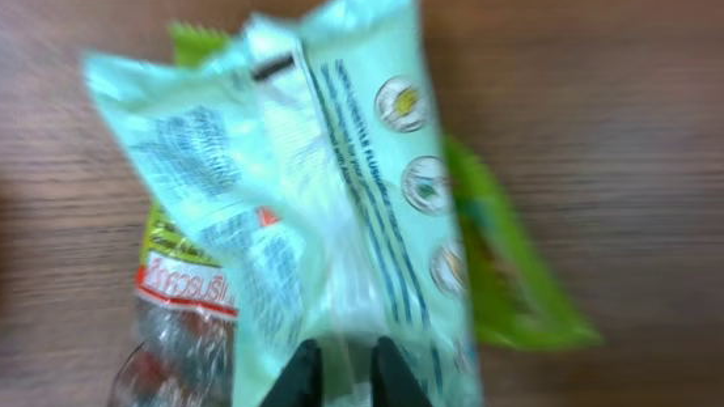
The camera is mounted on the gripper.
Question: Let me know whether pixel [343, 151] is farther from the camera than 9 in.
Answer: No

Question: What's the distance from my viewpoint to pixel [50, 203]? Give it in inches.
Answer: 5.5 in

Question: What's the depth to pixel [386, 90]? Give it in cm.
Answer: 10.9 cm

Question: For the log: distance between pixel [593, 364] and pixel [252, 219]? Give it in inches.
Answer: 5.9 in

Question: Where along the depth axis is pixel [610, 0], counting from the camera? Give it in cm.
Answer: 15.3 cm

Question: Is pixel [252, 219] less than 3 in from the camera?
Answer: No

